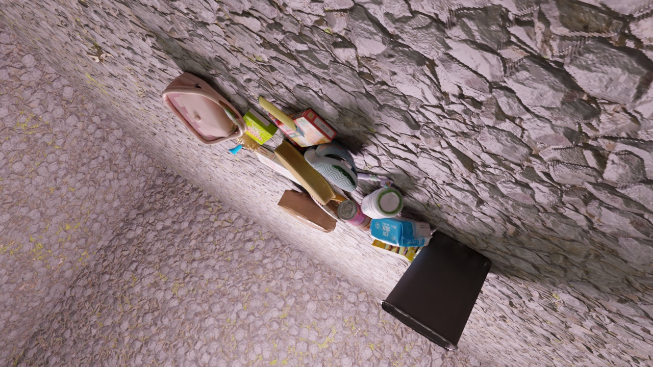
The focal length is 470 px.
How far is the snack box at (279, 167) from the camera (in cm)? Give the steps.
Opposite edges: (255, 153), (299, 183)
Physical size: about 16.1 cm
Apparent size = sqrt((299 - 255)^2 + (183 - 153)^2) = 53 px
Distance from the camera = focal length * physical size / apparent size = 470 * 16.1 / 53 = 142.8 cm
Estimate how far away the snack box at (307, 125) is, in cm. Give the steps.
Opposite edges: (271, 116), (336, 133)
Physical size: about 14.4 cm
Apparent size = sqrt((336 - 271)^2 + (133 - 116)^2) = 67 px
Distance from the camera = focal length * physical size / apparent size = 470 * 14.4 / 67 = 101.0 cm
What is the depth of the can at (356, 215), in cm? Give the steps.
Opposite edges: (337, 207), (370, 223)
Physical size: about 10.0 cm
Apparent size = sqrt((370 - 337)^2 + (223 - 207)^2) = 37 px
Distance from the camera = focal length * physical size / apparent size = 470 * 10.0 / 37 = 127.0 cm
